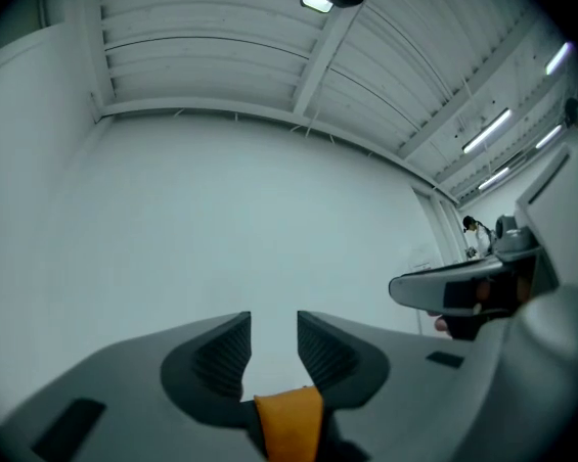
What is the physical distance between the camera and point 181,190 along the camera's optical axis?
75.9 cm

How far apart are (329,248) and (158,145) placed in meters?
1.411

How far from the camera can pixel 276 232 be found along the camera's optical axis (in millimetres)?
883

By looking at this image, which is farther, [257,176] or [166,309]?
[257,176]

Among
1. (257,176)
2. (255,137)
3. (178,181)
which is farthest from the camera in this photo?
(255,137)

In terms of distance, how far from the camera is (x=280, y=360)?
0.618m

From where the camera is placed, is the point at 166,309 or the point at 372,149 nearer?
the point at 166,309

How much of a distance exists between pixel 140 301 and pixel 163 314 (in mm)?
127

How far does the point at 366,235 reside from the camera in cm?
117.9

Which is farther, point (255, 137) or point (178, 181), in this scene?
point (255, 137)

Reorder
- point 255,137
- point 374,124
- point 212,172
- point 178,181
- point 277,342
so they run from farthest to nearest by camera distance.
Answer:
point 374,124
point 255,137
point 212,172
point 178,181
point 277,342

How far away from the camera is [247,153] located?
1.060 meters

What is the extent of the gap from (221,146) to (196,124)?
382 mm

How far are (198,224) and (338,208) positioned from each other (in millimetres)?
969

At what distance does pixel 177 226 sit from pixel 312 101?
1.623 meters

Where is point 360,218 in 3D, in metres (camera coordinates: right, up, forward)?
(0.598, 0.109, 1.235)

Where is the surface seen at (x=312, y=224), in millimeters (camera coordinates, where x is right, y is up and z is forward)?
(154, 44, 1006)

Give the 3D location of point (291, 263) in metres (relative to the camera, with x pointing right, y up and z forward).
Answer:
(0.012, -0.179, 0.841)

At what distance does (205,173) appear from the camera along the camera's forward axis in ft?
2.825

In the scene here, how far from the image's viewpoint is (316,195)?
3.726 feet

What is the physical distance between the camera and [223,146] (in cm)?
101.0

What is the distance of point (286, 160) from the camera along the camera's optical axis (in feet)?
3.872

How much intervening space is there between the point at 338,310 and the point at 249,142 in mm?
1361
